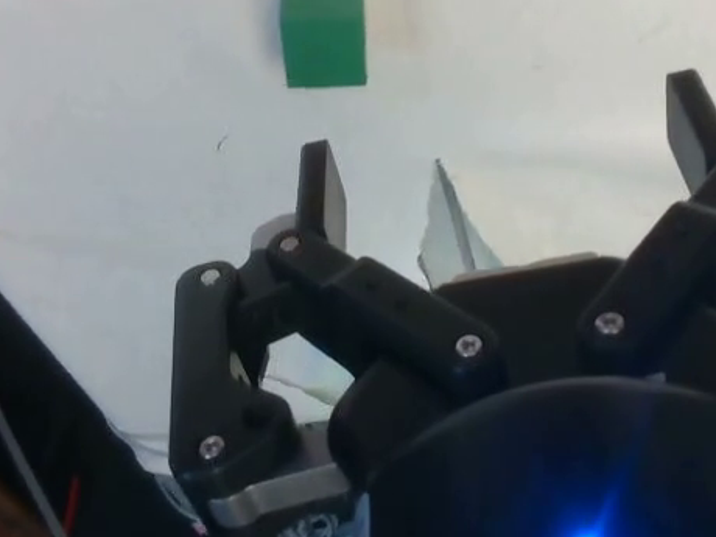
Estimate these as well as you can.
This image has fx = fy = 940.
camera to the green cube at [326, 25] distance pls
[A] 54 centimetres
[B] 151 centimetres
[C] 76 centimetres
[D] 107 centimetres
A
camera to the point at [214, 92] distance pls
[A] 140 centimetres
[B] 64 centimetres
B
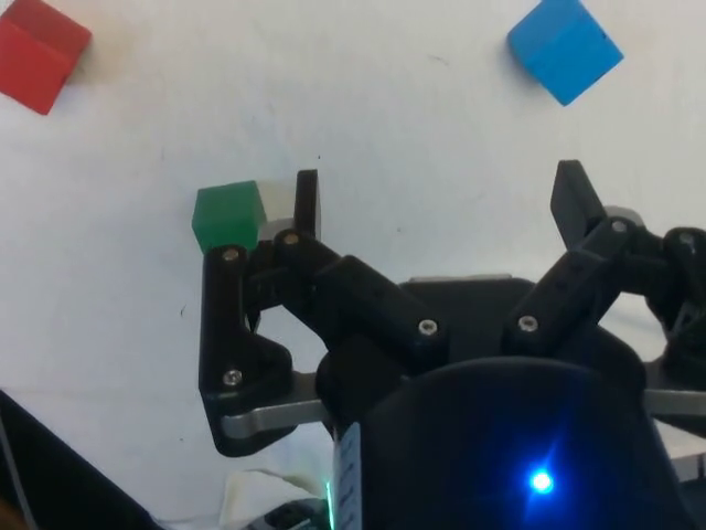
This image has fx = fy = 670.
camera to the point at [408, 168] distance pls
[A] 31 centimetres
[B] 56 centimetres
B
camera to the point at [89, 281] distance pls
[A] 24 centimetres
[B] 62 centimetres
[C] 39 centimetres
B
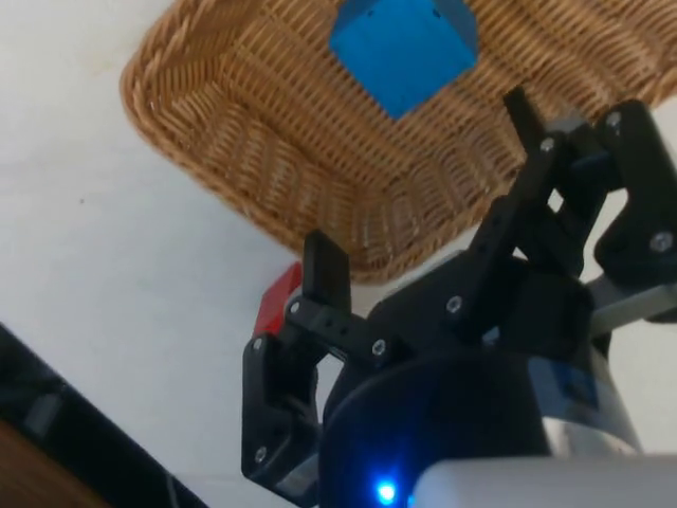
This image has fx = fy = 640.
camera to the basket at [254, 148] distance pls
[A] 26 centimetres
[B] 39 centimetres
B
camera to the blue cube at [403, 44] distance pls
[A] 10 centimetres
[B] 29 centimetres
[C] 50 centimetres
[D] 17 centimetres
B
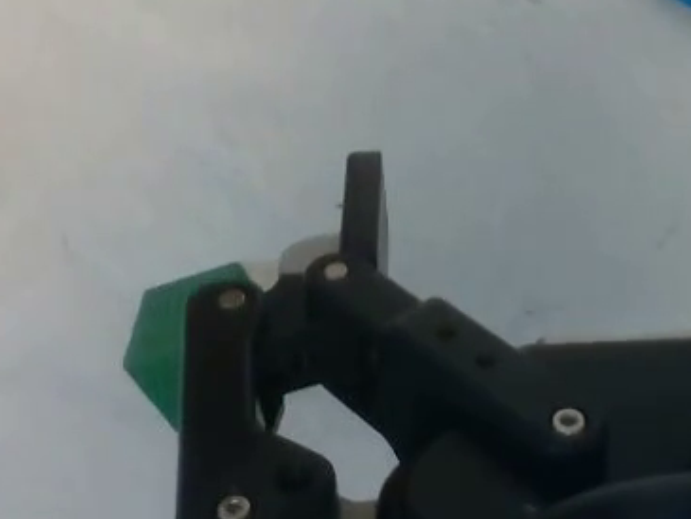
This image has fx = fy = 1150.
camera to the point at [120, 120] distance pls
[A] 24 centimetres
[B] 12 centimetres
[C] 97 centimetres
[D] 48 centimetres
D
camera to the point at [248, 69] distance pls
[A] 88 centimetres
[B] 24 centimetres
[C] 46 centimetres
C
